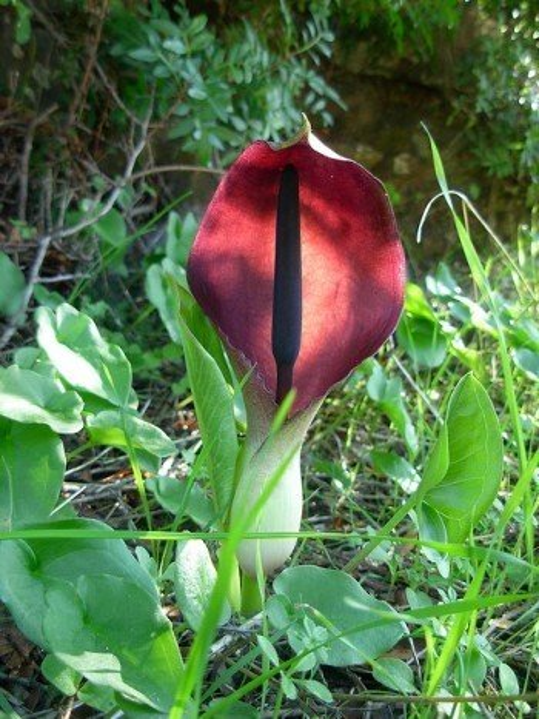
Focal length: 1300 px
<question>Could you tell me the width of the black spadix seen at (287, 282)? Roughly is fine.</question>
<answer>1 cm.</answer>
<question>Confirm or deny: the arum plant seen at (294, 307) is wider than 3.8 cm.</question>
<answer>Yep.</answer>
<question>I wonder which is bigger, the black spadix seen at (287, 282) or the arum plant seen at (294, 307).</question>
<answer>The arum plant.</answer>
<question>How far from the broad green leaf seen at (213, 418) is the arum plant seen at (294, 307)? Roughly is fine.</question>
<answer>7 cm.</answer>
